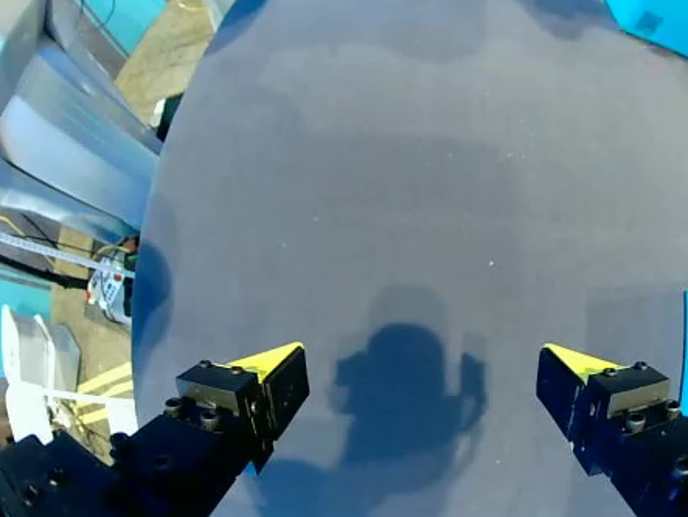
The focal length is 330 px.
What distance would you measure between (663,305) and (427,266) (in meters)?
0.265

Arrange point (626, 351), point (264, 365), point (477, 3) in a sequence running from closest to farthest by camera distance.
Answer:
point (264, 365)
point (626, 351)
point (477, 3)

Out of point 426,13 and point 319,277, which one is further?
point 426,13

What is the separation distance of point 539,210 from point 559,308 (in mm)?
96

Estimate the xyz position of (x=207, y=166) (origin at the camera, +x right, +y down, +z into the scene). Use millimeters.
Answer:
(-165, -101, 350)

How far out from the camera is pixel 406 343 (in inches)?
10.79

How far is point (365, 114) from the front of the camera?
319 mm

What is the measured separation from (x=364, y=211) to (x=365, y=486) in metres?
0.266

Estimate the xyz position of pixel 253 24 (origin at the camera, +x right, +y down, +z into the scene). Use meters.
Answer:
(-0.160, -0.340, 0.389)

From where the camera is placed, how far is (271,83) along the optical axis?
1.162 ft

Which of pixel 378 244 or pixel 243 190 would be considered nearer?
pixel 378 244

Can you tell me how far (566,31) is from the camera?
11.32 inches

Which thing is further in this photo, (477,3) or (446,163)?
(477,3)

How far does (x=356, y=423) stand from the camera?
0.272m

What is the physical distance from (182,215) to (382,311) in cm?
25.0

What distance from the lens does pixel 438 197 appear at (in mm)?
288

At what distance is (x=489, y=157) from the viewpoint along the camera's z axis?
28.4 cm

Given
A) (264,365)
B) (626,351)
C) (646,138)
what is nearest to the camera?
(264,365)

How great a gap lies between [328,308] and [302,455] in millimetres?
152

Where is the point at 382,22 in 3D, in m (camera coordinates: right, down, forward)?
(0.033, -0.303, 0.342)

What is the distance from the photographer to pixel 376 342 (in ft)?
0.918

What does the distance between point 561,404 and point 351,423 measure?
0.768 feet

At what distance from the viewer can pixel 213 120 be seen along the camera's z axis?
1.189 feet
